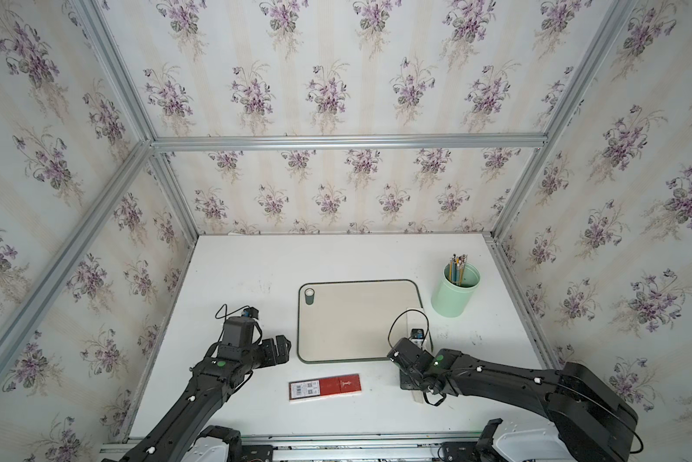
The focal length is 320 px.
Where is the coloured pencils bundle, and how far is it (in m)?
(457, 263), 0.907 m
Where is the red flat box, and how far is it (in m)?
(333, 387), 0.848 m
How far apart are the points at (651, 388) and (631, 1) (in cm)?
85.7
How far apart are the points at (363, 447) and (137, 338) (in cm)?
70.3
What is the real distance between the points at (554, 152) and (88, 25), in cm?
127.0
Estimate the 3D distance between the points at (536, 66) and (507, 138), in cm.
19.5
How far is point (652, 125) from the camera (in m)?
0.700
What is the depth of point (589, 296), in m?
0.865
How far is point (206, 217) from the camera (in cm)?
121.3
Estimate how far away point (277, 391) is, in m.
0.861
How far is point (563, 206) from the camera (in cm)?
95.0
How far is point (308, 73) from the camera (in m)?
0.852
